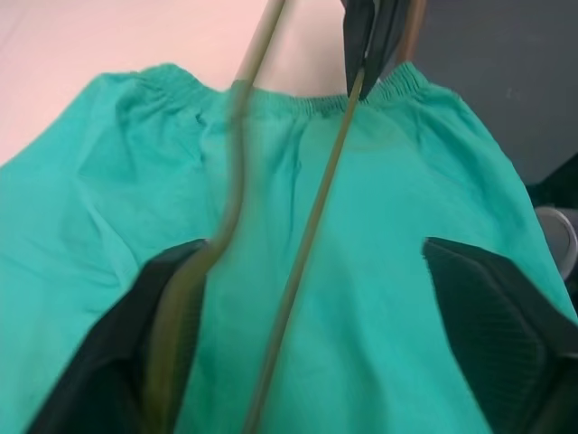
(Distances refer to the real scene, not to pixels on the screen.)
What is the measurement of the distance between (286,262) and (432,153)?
0.124 metres

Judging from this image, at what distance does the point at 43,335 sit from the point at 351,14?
235 mm

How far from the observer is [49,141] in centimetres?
25.3

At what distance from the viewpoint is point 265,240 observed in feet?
0.629

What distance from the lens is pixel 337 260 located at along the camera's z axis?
0.185 metres

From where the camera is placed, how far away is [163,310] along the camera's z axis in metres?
0.065

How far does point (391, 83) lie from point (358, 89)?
0.242ft

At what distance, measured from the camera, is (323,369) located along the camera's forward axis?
15.7 cm

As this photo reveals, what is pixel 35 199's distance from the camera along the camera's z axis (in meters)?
0.230

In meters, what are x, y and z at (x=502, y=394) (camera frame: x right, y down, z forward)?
(0.042, 0.034, 0.068)

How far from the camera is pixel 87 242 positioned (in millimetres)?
205

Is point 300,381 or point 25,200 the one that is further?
point 25,200

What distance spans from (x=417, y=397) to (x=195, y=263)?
4.86 inches

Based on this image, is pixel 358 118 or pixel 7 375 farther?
pixel 358 118

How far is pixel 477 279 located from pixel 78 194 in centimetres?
22.5

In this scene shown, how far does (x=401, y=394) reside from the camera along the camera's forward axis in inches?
5.89

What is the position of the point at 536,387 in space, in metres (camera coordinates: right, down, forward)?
(0.043, 0.029, 0.061)

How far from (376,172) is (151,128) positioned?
16.1cm

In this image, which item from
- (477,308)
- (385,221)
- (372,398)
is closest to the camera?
(477,308)

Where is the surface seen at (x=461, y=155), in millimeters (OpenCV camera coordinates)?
(110, -41, 227)

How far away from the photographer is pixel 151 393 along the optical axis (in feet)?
0.208

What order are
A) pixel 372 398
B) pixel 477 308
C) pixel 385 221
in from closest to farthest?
1. pixel 477 308
2. pixel 372 398
3. pixel 385 221

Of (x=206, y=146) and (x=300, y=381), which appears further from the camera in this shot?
(x=206, y=146)
